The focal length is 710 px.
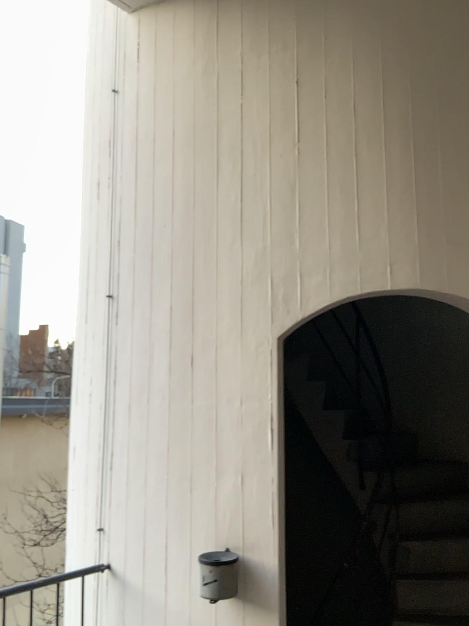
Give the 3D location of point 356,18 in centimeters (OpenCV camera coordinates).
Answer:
(52, -126, 299)

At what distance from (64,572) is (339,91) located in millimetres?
2331

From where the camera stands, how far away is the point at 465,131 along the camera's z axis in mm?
3001

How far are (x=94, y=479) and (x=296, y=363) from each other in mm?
1757

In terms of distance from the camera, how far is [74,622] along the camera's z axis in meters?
3.27

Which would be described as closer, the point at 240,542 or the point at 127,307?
the point at 240,542

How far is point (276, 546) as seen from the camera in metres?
2.77

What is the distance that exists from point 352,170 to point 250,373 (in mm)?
935

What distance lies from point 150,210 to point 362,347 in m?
1.92

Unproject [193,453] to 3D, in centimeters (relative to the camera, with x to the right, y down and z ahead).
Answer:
(-17, 58, 296)

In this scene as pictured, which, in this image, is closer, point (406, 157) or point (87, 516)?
point (406, 157)

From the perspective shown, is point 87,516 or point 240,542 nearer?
point 240,542

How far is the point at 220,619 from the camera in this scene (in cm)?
281

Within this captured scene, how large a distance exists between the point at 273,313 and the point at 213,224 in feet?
1.59

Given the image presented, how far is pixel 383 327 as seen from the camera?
15.8 ft

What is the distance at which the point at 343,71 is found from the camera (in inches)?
117

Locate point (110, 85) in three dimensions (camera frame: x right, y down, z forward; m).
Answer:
(-0.63, -1.15, 3.57)

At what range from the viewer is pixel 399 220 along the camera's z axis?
113 inches

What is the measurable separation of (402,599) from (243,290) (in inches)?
88.5

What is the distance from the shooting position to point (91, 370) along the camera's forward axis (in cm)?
348

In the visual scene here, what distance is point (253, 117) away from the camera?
3.03 meters
